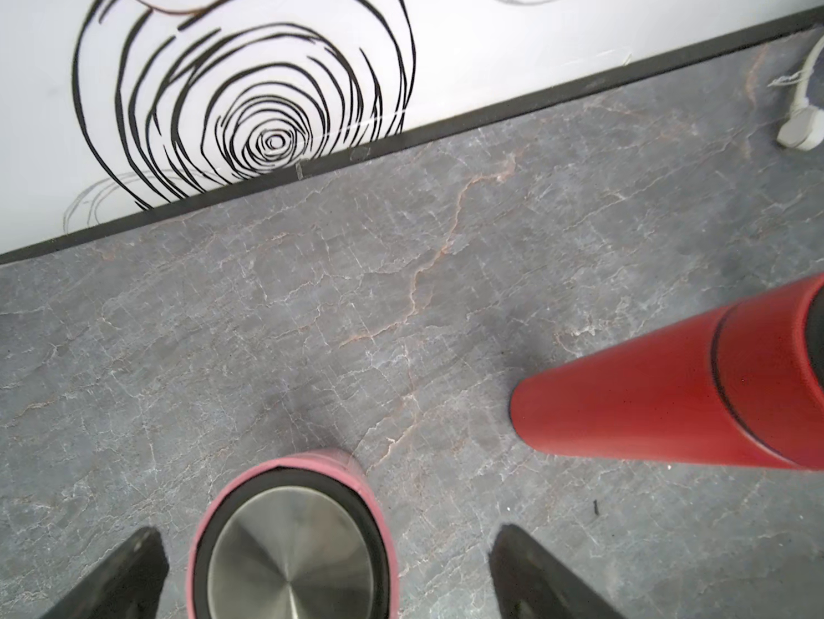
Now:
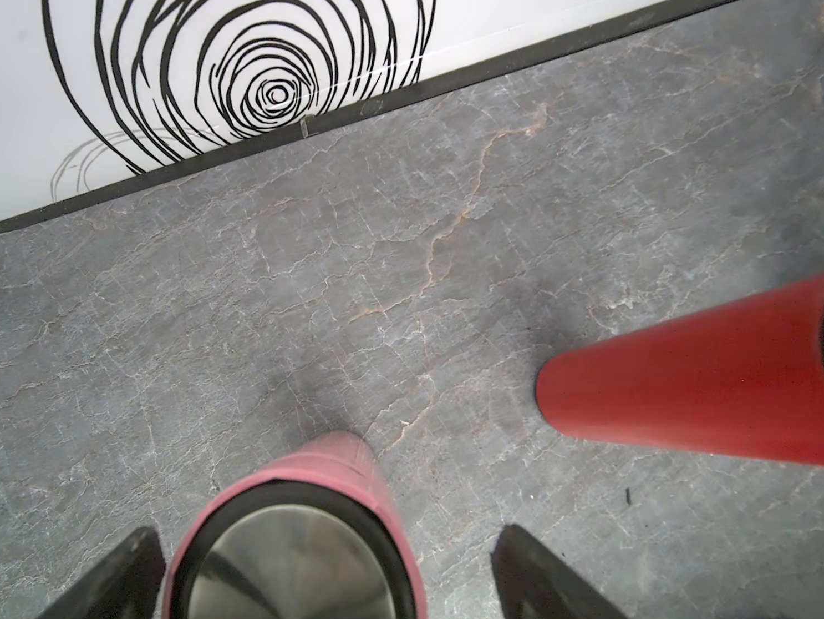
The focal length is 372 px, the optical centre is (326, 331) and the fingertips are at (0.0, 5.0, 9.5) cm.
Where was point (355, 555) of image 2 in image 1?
[342, 526]
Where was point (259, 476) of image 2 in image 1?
[266, 465]
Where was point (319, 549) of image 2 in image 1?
[314, 522]
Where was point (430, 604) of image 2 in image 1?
[414, 611]
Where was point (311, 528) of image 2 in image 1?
[308, 505]
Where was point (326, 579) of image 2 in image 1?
[319, 544]
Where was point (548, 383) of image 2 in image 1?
[520, 402]
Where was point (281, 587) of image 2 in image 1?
[283, 551]
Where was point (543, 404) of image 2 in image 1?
[516, 422]
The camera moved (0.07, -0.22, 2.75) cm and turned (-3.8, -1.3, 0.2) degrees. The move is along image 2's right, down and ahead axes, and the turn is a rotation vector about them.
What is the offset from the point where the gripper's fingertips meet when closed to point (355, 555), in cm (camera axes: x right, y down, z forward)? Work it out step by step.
Same point in image 1: (342, 526)
Lens distortion: small
Without the rotation = (342, 526) rotated by (3.8, 1.3, -0.2) degrees = (350, 496)
Shift in y = 496 - 555 = -59 px
Pixels from centre = 496 - 331 = 165 px
Depth = (focal length × move down - pixels from centre × move ahead) / shift = (372 × (-0.22) - 165 × 2.75) / (-59) = (-81.84 - 453.75) / (-59) = -535.59 / (-59) = 9.1 cm
Right of the camera ≈ 0.7 cm
Down from the camera ≈ 5.1 cm
Offset = (right, down, depth) - fingertips = (0.7, 5.1, 9.1) - (0.0, 5.0, 9.5) = (0.7, 0.1, -0.4) cm
Between the fingers? yes
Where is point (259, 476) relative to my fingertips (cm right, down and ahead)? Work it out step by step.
Same point in image 1: (266, 465)
Lens distortion: small
Without the rotation = (266, 465) rotated by (3.8, 1.3, -0.2) degrees = (276, 438)
Shift in y = 438 - 476 = -38 px
Pixels from centre = 438 - 331 = 107 px
Depth = (focal length × move down - pixels from centre × move ahead) / shift = (372 × (-0.22) - 107 × 2.75) / (-38) = (-81.84 - 294.25) / (-38) = -376.09 / (-38) = 9.9 cm
Right of the camera ≈ -1.8 cm
Down from the camera ≈ 3.6 cm
Offset = (right, down, depth) - fingertips = (-1.8, 3.6, 9.9) - (0.0, 5.0, 9.5) = (-1.8, -1.4, 0.4) cm
Between the fingers? maybe
